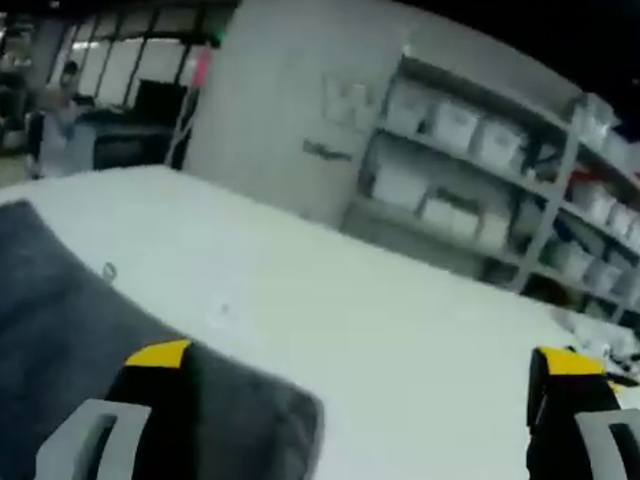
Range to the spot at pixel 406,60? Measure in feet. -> 5.8 feet
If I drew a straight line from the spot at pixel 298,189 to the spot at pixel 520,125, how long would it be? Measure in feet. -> 7.2 feet
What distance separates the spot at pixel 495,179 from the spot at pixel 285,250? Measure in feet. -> 7.9 feet
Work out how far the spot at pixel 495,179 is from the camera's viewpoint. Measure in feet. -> 7.5 feet
